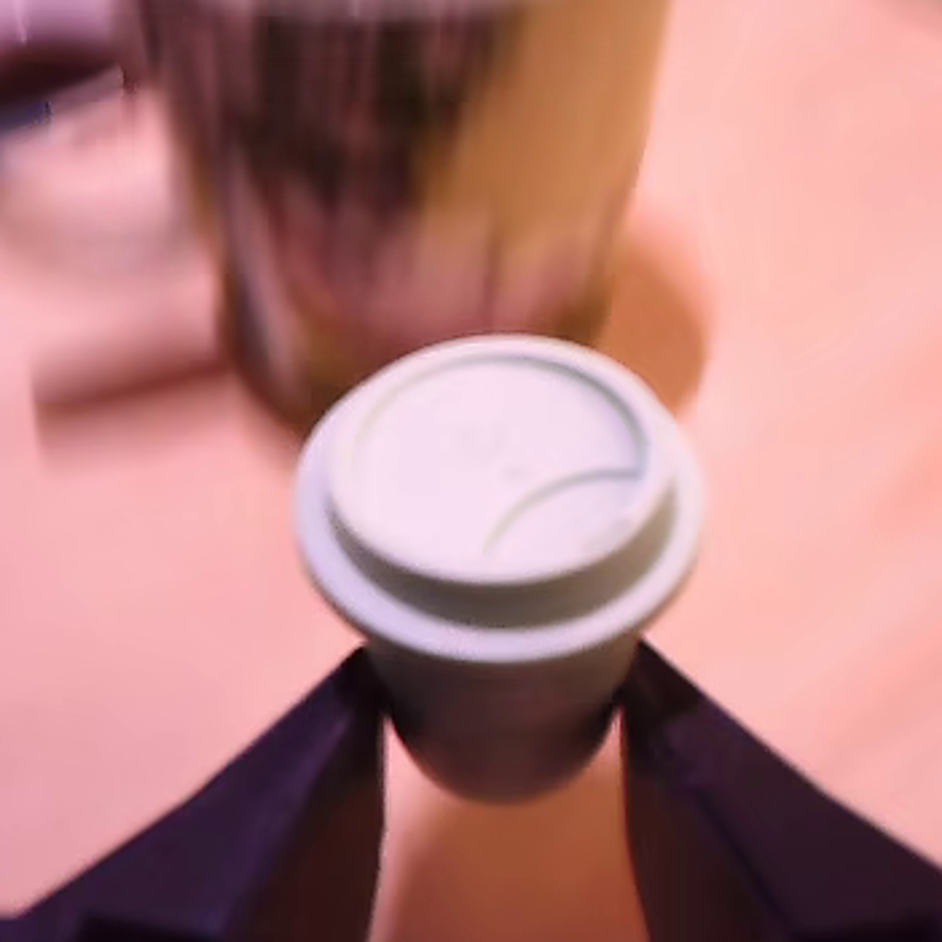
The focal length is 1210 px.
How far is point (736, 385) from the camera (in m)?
0.198
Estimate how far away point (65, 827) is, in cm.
14.8
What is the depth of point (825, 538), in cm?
17.6
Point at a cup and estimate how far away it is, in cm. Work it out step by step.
Position in the image: (503, 495)
Edge pixels: (413, 356), (611, 709)
Size in pixels = sqrt((611 - 413)**2 + (709 - 356)**2) = 405 px
True size ~ 3.7 cm
Distance = focal length * true size / size in pixels = 1210 * 3.7 / 405 = 11.1 cm
